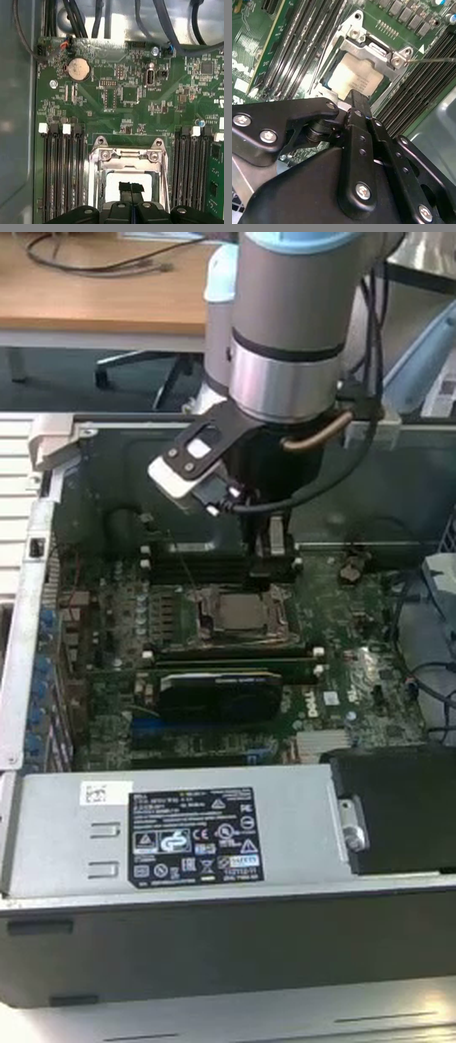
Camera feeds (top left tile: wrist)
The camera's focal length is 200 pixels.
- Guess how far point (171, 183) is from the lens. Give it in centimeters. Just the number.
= 19.5
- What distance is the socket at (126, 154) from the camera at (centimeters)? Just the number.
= 19.0
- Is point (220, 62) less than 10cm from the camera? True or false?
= false
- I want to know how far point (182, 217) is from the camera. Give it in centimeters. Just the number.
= 10.1
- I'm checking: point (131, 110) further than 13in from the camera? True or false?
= false
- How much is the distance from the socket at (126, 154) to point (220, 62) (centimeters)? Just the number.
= 12.9
